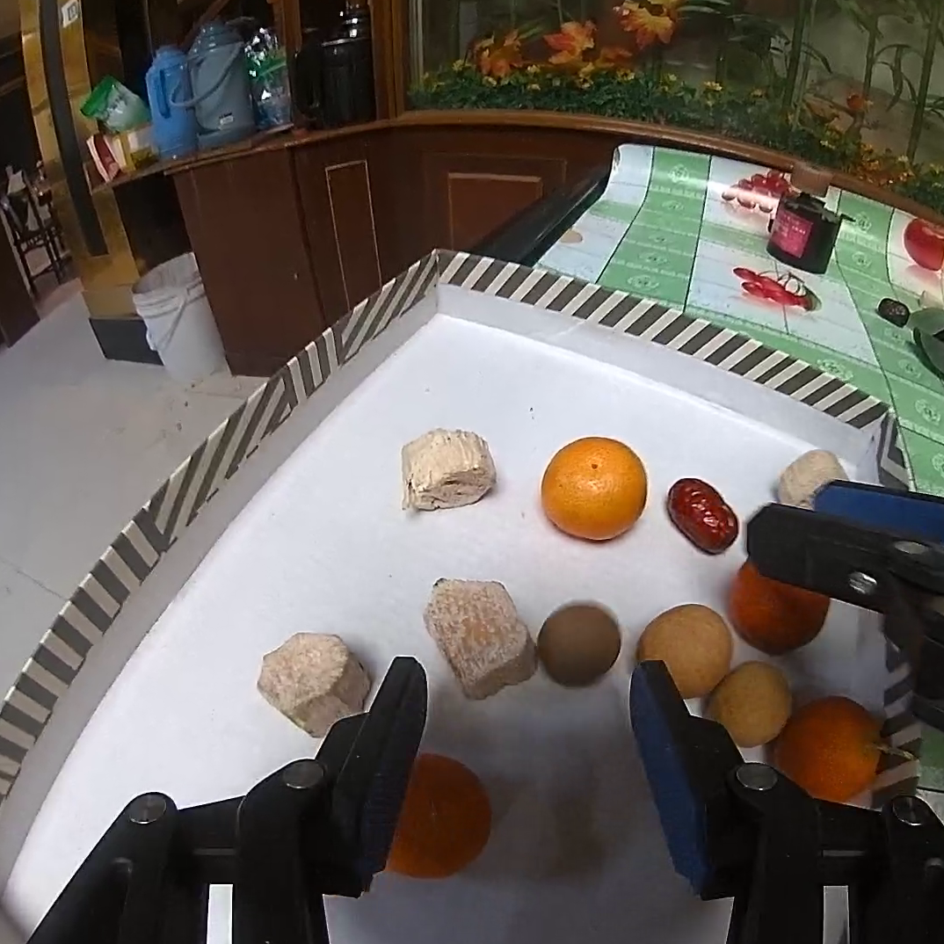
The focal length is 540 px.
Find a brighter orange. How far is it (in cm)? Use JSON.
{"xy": [593, 481], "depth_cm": 16.2}
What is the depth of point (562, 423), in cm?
21.6
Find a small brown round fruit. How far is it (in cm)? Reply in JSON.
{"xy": [691, 639], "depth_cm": 13.9}
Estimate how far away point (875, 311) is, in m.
0.341
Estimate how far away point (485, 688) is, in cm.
14.3
